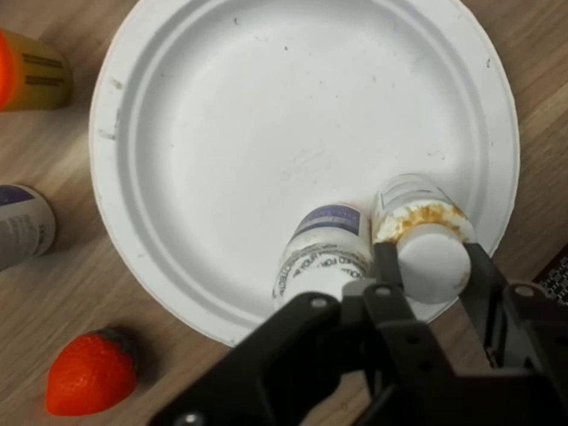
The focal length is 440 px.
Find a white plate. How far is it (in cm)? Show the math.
Location: (288, 102)
Edges: (91, 169), (519, 169)
Size in pixels = 519 - 91 = 428 px
True size: about 22.2 cm
Depth = focal length * true size / size in pixels = 440 * 22.2 / 428 = 22.8 cm
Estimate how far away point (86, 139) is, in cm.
25.2
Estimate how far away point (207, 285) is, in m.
0.248
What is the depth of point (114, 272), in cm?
26.7
